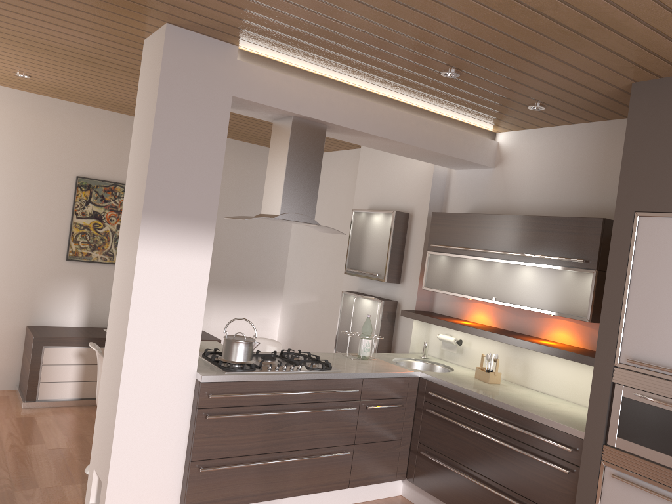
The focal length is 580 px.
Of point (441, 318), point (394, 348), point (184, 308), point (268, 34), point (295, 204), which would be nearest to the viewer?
point (268, 34)

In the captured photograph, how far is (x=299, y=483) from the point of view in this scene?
3535mm

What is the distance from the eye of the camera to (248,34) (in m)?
2.96

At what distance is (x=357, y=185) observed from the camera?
219 inches

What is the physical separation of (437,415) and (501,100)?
2038 millimetres

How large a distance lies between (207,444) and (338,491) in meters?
1.09

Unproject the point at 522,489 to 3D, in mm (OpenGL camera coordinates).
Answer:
(1043, -1330, -3262)

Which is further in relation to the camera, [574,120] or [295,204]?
[574,120]

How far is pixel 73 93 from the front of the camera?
5.00 metres

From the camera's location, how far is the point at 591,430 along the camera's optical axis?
292cm

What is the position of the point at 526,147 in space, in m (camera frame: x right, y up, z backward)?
(1.37, 0.75, -4.17)

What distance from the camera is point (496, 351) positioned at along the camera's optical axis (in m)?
4.20

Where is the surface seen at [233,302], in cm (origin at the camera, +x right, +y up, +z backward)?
(-114, -56, -649)

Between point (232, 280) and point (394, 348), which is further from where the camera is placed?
point (232, 280)

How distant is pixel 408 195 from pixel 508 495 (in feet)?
8.20

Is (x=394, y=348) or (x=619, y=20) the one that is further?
(x=394, y=348)

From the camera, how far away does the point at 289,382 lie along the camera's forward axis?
3.44 metres

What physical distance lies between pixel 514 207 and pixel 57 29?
3.15m

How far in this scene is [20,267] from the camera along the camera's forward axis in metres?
5.28

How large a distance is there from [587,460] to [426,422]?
3.92ft

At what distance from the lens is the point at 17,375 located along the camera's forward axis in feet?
17.5

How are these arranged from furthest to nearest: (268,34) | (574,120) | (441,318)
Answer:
(441,318)
(574,120)
(268,34)

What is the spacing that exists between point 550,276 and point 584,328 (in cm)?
43
